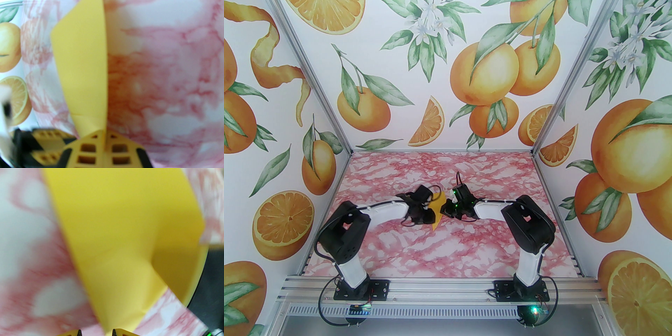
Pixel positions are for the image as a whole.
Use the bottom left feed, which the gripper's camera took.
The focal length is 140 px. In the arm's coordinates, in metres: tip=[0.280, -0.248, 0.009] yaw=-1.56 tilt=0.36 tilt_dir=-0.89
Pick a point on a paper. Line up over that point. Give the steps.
Paper: pixel (121, 234)
Where the gripper would land: (86, 325)
Error right in the picture ≈ 0.018 m
Error up in the picture ≈ 0.067 m
Picture right, in the arm's axes = (cos(yaw), sin(yaw)) = (cos(-1.56), sin(-1.56)) = (0.011, -1.000)
Picture up, in the arm's axes = (-sin(yaw), cos(yaw)) = (1.000, 0.011)
Move = error right · picture right + error up · picture up = 0.018 · (0.011, -1.000) + 0.067 · (1.000, 0.011) = (0.067, -0.017) m
Goal = tip + move = (0.280, -0.248) + (0.067, -0.017) = (0.347, -0.265) m
Distance to move = √(0.067² + (-0.017)²) = 0.069 m
Lined up before the move (within 0.02 m)? 0.069 ≥ 0.02, so no
